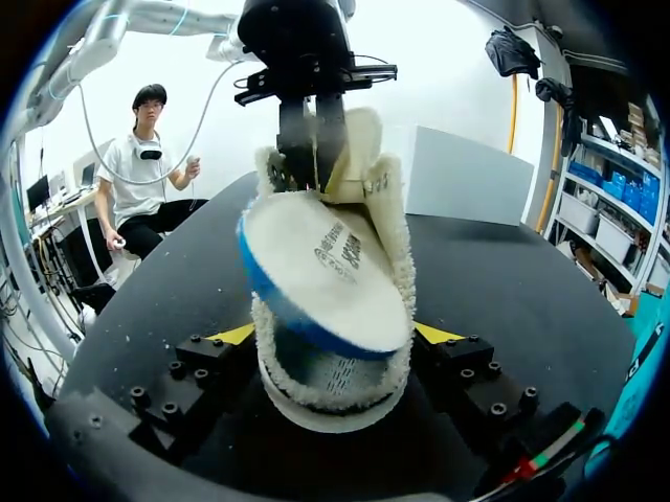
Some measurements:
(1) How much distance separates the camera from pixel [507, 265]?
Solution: 216 mm
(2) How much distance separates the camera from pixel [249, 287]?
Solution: 164 mm
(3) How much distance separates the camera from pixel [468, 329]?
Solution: 134 mm
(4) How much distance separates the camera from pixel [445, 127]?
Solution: 1338 mm
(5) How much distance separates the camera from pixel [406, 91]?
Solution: 1197 mm
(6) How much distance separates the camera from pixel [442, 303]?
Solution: 160 mm
